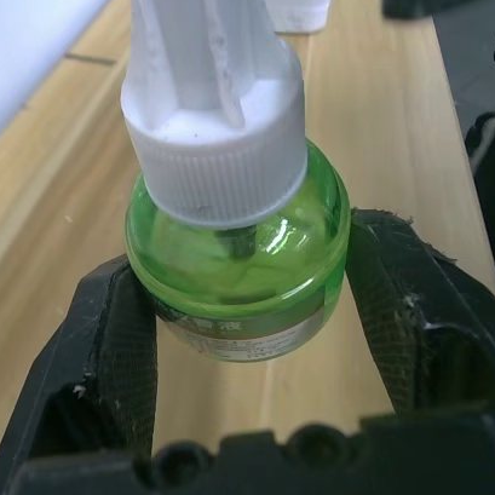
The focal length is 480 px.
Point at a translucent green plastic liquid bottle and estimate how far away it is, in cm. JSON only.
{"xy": [225, 297], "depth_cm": 7.9}
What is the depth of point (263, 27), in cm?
6.2
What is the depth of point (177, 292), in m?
0.08
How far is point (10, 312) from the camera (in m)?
0.20
